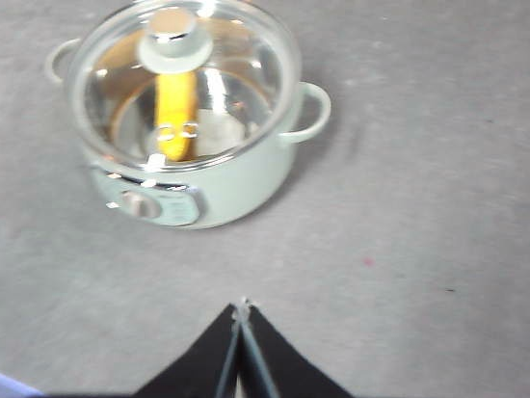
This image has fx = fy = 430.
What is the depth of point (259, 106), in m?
0.496
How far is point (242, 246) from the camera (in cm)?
50.1
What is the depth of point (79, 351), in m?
0.459
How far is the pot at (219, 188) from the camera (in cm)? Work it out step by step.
True size: about 23.9 cm
Edges: (91, 168), (296, 44)
Size in the image = sqrt((296 - 91)^2 + (168 - 44)^2) = 240 px
Depth = focal length * true size / size in the image = 430 * 23.9 / 240 = 42.8 cm
